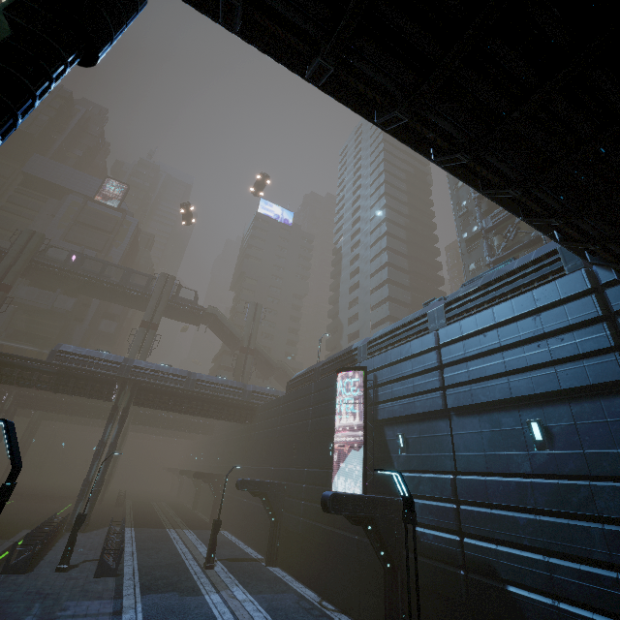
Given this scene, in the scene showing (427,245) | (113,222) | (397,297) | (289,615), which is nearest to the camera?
(289,615)

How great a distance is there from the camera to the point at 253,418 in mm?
33812

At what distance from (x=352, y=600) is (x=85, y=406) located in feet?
144

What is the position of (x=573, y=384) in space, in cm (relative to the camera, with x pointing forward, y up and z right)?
(908, -217, 773)

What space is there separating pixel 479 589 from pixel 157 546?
74.5 feet

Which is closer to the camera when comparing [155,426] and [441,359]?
[441,359]

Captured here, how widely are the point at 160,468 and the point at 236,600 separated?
2923 inches

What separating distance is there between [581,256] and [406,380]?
845cm

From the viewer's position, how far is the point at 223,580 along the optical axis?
56.4 ft

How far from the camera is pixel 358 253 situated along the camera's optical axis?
180 ft

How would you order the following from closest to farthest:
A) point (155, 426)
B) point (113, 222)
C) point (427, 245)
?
point (155, 426), point (427, 245), point (113, 222)

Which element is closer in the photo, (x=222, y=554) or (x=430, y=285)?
(x=222, y=554)

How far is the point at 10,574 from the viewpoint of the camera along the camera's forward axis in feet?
48.8

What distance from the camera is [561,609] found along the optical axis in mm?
7887

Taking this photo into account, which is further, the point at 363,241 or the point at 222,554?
the point at 363,241

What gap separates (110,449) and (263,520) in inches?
579

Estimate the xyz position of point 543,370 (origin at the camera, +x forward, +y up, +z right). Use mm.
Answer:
(9891, -1932, 7464)

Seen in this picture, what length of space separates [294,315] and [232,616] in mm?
59970

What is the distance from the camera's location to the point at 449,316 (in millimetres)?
14391

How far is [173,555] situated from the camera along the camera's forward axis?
20.9m

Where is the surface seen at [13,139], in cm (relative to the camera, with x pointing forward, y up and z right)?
(6625, 3633, -6346)

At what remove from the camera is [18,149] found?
221 feet

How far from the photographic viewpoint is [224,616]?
12.9 m
